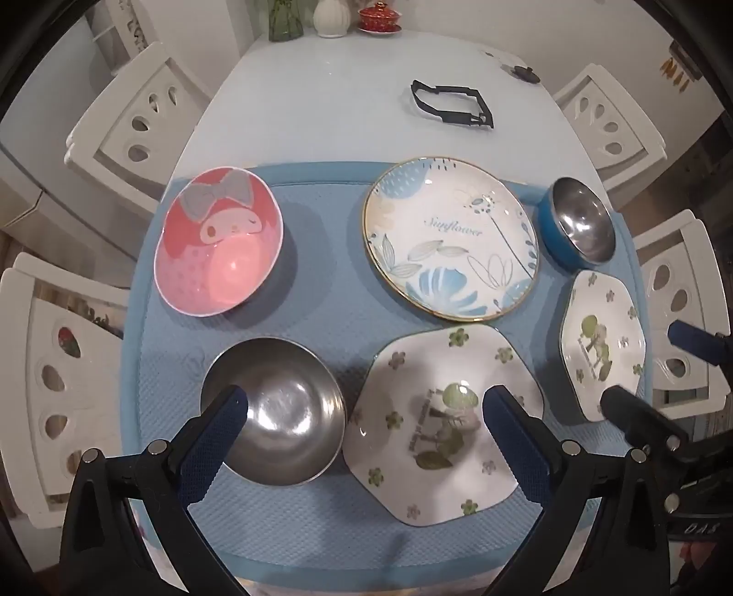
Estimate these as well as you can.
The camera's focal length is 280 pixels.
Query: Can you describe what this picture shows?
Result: Several bowls and patterned plates are set out on a blue mat on a white table with white chairs around it, with dark gripper fingers in the foreground.
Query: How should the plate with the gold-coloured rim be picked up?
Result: Grip it gently by the rim and keep it level so it doesn't slip or chip.
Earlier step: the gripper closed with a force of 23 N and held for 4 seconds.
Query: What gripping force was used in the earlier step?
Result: The gripper closed with a force of 23 N.
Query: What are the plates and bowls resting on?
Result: A blue mat
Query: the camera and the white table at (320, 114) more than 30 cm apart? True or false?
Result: true
